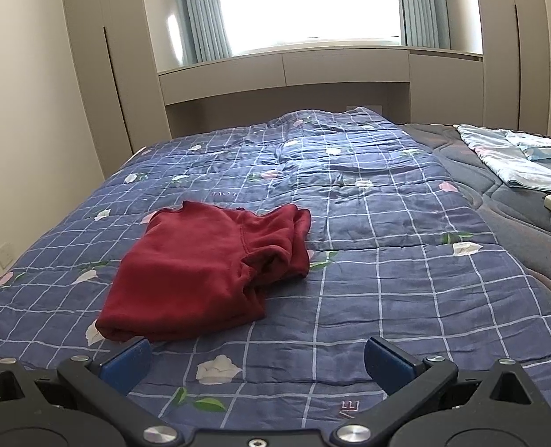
Question: the depth at the spot at (48, 281) (millimeters)? Answer in JSON.
Answer: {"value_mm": 493}

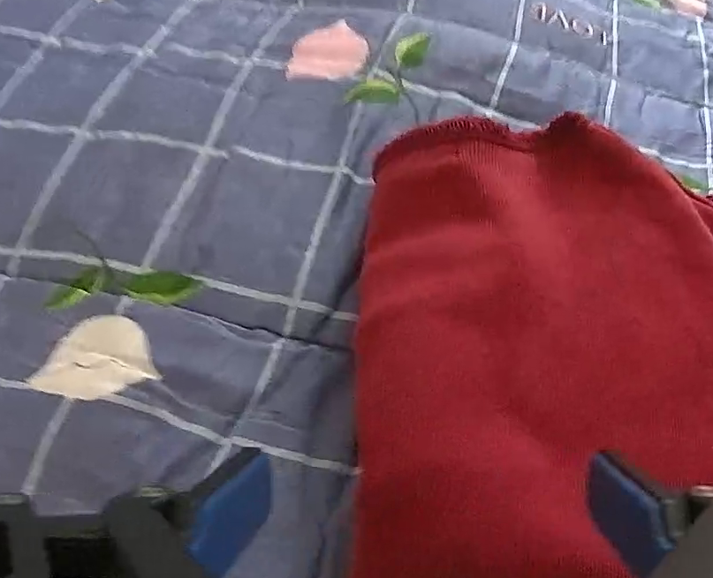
Question: the depth at the spot at (652, 402) (millimeters)? Answer in JSON.
Answer: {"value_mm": 213}

